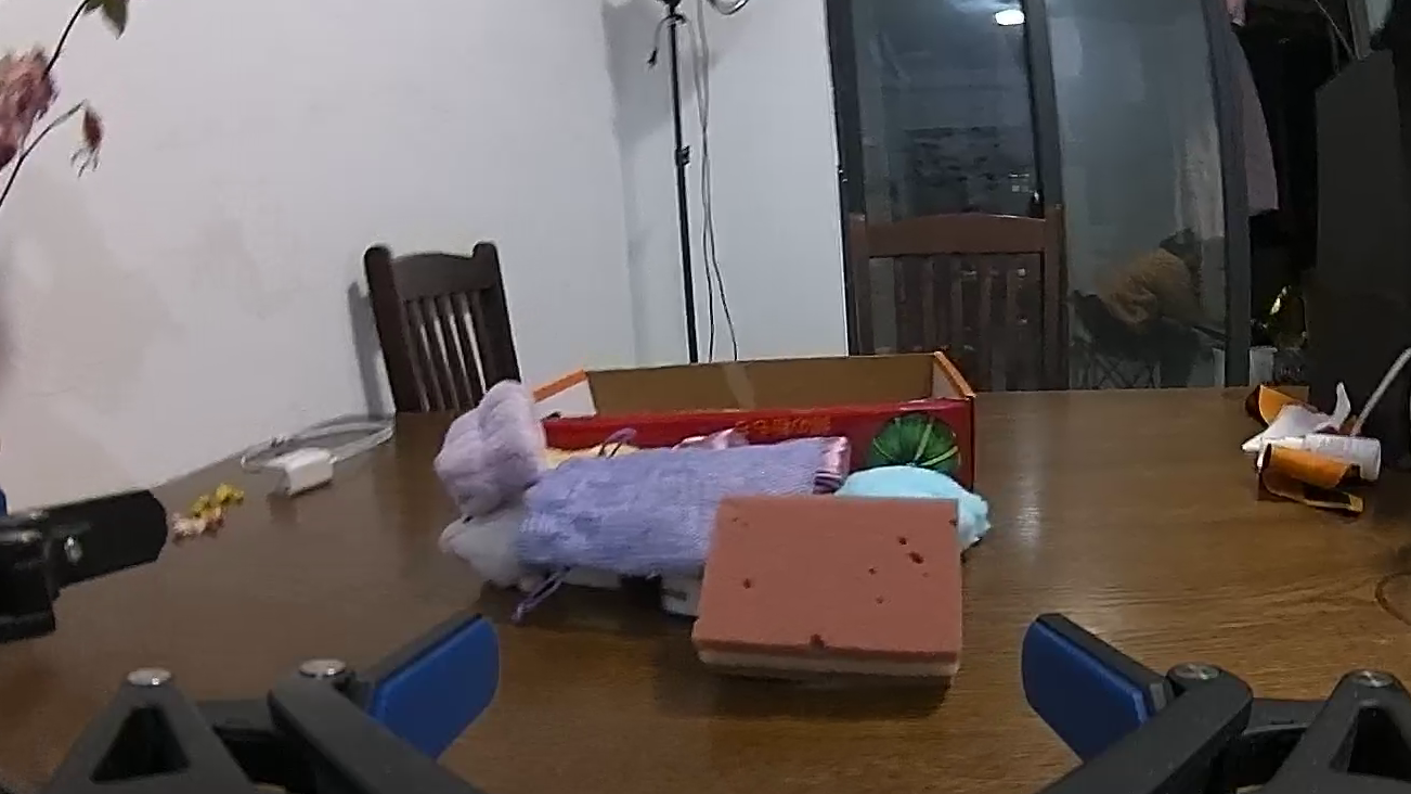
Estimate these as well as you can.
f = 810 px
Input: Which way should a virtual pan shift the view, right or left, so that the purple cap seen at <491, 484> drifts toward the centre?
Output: Left
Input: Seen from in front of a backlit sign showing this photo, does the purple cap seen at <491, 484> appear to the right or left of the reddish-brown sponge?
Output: Left
